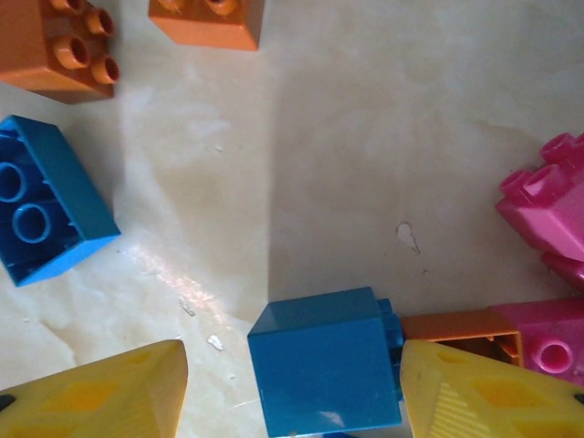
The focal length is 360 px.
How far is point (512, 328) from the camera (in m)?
0.102
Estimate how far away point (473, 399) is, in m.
0.062
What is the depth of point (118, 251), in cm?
13.8
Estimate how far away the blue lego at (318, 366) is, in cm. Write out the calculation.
Real size ≈ 3.8 cm
Edges: (256, 376), (390, 355)
Size in pixels = √((390 − 256)² + (376 − 355)²) = 136 px
Distance from the camera = focal length × real size ÷ size in pixels = 360 × 3.8 ÷ 136 = 10.1 cm
